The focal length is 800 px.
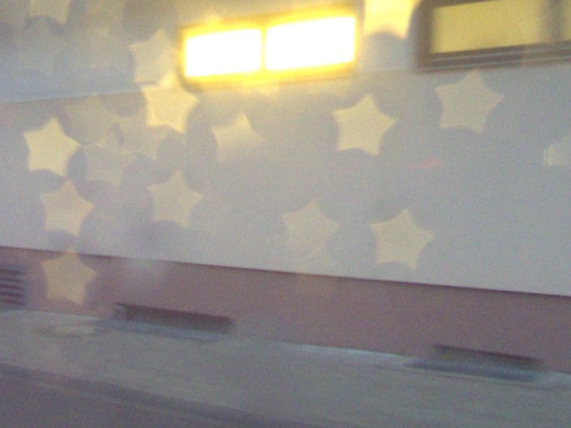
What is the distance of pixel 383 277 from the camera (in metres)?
7.50

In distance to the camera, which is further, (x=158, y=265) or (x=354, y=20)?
(x=158, y=265)

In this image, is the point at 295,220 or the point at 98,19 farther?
the point at 98,19

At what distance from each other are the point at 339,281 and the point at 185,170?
2.04 meters

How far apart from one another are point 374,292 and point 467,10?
2625 millimetres

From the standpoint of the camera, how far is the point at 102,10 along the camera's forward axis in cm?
919

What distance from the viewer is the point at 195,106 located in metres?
8.48

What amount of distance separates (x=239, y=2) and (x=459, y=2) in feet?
7.23

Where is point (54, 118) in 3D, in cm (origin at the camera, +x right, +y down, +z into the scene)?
(-281, -115, 948)

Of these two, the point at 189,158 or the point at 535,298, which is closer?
the point at 535,298

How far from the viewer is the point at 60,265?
9.50 metres

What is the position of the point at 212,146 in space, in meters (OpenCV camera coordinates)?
(-0.76, -0.69, 8.36)

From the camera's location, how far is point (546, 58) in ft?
22.6

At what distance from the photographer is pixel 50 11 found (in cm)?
960

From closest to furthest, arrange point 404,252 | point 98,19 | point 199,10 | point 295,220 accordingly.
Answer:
point 404,252, point 295,220, point 199,10, point 98,19

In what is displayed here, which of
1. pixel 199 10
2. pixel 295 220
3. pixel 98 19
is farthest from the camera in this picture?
pixel 98 19

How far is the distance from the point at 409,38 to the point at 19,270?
550 cm

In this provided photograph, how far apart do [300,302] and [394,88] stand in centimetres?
214

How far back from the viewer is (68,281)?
30.9 ft

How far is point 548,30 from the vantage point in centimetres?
694

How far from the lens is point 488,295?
23.3ft

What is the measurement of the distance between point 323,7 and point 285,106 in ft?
3.24

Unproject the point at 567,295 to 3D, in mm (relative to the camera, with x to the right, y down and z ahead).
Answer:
(2126, 606, 6792)
